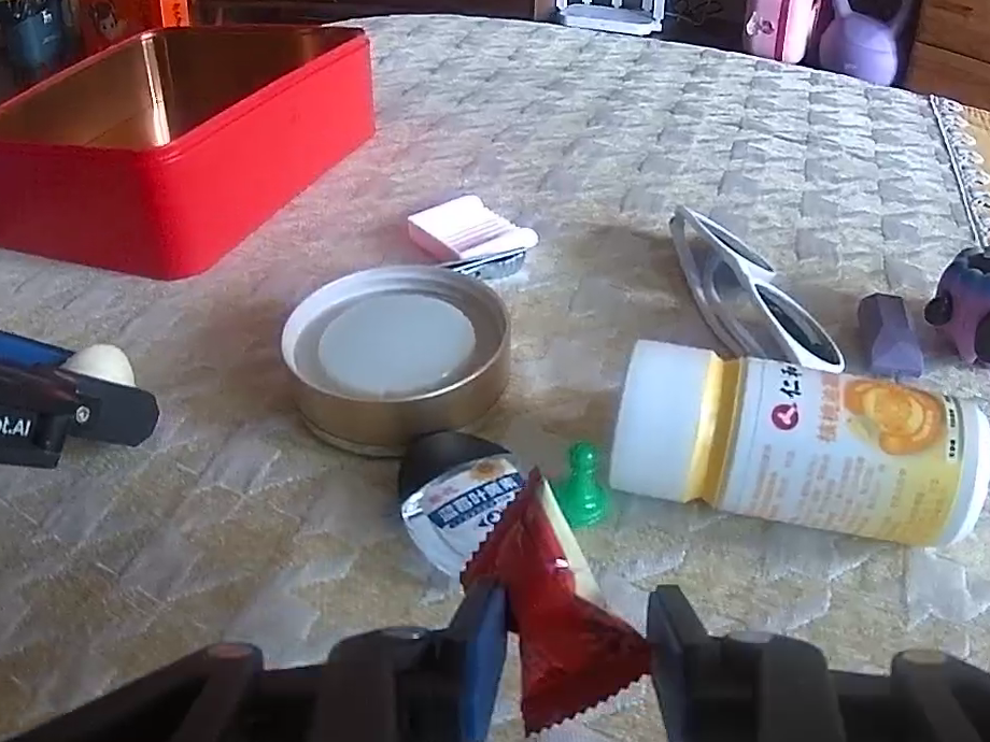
A card covers exactly one half of the image, left or right. Which half must it be if the white pill bottle at <845, 453> is showing?
Left
Reading the image from right to left, which do you come to first, the white pill bottle at <845, 453> or the green pawn?
The white pill bottle
In a Cartesian frame with y pointing up over the image, would subtracting the y of the red packet at <582, 653> from the y of the green pawn give a negative or positive number?
Positive
Assuming the green pawn and the red packet at <582, 653> were identical in real size, which would cover fewer pixels, the green pawn or the red packet at <582, 653>?
The green pawn
If the picture were mirrored top-to-bottom, would the red packet at <582, 653> then sit nearer the bottom edge than the green pawn?
No
With only the camera's flash lighting them and equally reflective surfaces, which should I tell someone will look dimmer, the green pawn or the red packet at <582, 653>?
The green pawn
